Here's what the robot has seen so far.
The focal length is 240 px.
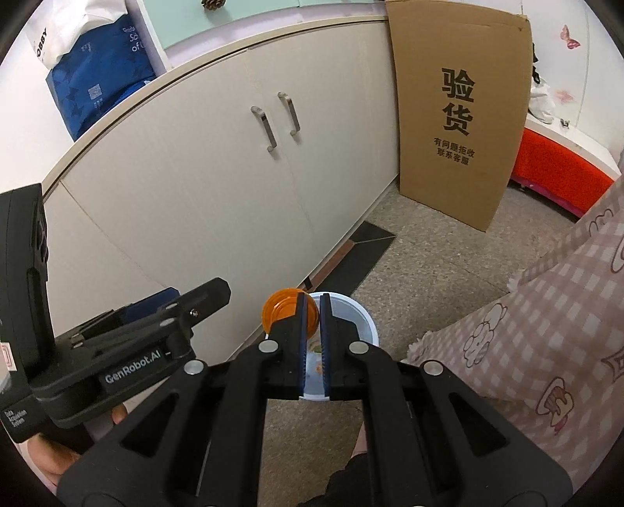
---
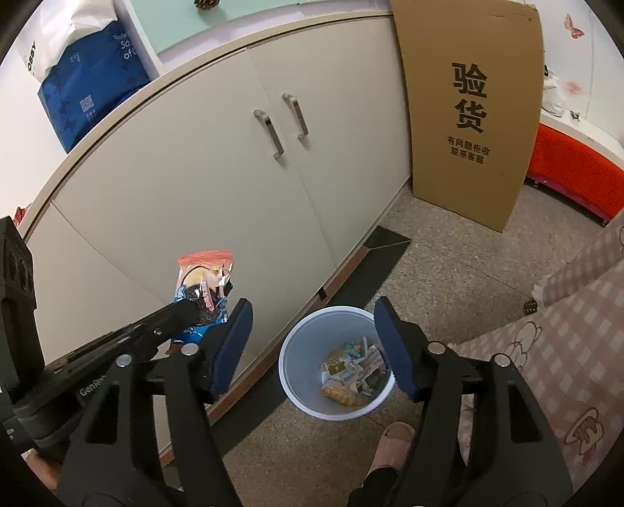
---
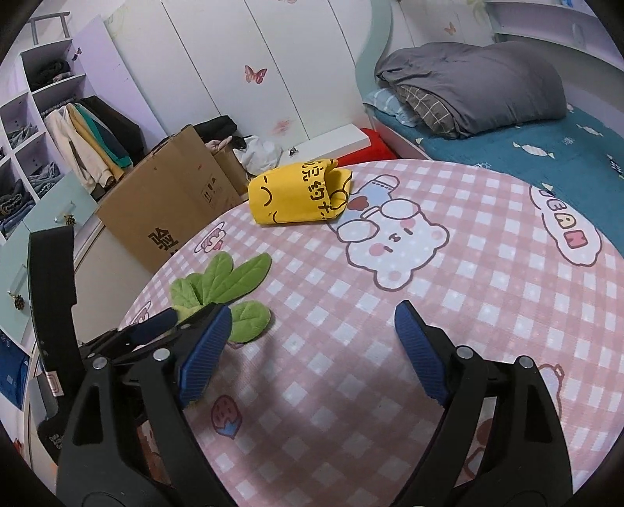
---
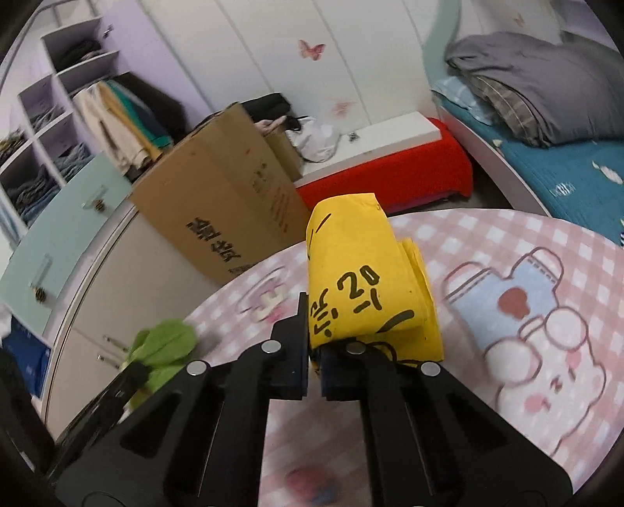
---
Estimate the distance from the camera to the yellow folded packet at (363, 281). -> approximately 3.6 inches
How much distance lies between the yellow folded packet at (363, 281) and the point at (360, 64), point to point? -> approximately 47.8 inches
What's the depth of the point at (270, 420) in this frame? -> approximately 4.7 inches
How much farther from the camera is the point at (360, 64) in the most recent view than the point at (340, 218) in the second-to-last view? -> 27.7 inches
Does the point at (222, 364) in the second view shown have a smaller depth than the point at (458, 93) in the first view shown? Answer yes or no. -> yes
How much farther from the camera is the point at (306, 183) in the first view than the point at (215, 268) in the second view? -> 17.3 inches
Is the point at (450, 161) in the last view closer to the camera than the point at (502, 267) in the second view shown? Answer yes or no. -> no
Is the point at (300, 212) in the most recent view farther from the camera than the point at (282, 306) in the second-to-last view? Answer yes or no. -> yes
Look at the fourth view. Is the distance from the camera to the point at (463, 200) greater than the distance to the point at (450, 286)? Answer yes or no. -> yes
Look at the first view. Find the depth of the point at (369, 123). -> approximately 27.1 inches
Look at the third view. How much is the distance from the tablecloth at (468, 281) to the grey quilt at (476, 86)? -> approximately 33.5 inches
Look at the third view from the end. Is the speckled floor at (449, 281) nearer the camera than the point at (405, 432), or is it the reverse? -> the point at (405, 432)
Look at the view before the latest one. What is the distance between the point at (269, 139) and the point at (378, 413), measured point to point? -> approximately 55.4 inches
